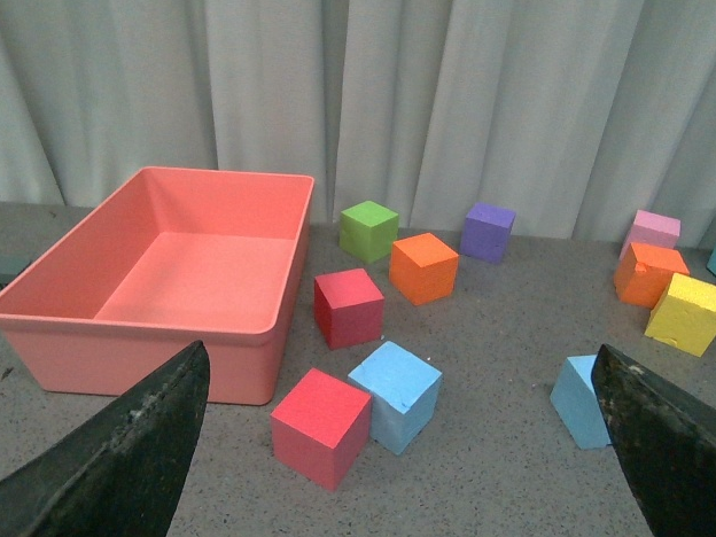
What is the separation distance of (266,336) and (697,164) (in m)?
0.69

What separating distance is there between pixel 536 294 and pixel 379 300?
251 mm

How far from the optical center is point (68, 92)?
0.67 metres

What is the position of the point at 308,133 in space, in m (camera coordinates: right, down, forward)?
(-0.073, -0.198, 0.674)

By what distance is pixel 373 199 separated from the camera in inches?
28.45

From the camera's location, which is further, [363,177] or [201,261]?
[363,177]

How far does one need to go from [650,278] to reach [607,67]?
280 mm

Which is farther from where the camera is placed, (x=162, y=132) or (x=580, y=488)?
(x=162, y=132)

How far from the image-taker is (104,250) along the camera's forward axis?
534 mm

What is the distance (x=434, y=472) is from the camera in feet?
1.25

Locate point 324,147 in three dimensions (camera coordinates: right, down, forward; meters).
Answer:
(-0.051, -0.181, 0.690)

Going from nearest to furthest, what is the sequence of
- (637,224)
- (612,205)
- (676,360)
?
(676,360) < (637,224) < (612,205)

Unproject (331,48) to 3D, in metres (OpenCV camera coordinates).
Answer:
(-0.037, -0.301, 0.629)

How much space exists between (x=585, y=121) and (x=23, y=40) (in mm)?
793

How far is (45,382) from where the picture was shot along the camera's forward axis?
41.6 cm

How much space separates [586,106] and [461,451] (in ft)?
1.63

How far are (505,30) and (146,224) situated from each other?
542 millimetres

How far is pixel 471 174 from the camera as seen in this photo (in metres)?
0.69

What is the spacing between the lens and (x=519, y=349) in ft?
1.70

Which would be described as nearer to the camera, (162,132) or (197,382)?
(197,382)

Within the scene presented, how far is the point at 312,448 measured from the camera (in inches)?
13.48

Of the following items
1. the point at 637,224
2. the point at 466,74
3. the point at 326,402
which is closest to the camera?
the point at 326,402

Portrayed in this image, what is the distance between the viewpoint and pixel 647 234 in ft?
2.15
